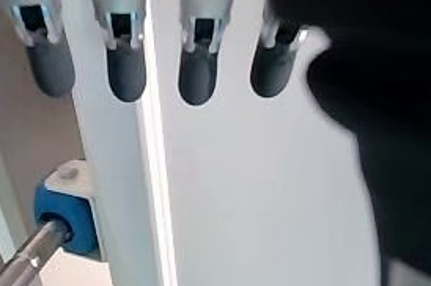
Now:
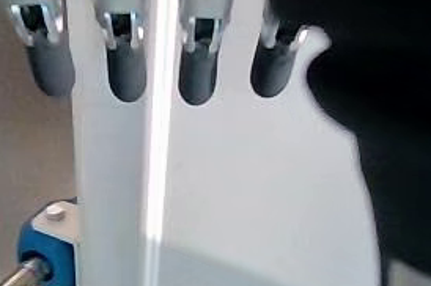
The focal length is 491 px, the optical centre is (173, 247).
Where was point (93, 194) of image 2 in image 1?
[96, 136]
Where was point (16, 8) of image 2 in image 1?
on the gripper
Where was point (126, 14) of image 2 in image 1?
on the gripper
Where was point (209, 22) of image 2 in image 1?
on the gripper
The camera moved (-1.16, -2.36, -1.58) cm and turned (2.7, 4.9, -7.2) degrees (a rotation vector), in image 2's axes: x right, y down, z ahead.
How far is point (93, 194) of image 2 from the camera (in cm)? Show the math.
Match in image 1: (96, 136)
Lens distortion: small
With the camera's turn undone = (96, 136) rotated by (-2.7, -4.9, 7.2) degrees = (67, 147)
Parallax in y = 147 - 194 = -47 px
Pixels from centre = 147 - 247 = -100 px
Depth = (focal length * move down - pixels from centre * move ahead) / parallax = (491 * (-2.36) - (-100) * (-1.58)) / (-47) = (-1158.76 - 158) / (-47) = -1316.76 / (-47) = 28.0 cm
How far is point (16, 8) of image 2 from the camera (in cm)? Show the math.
Match in image 1: it moves with the camera, so can't triangulate
Depth ≈ 12.4 cm
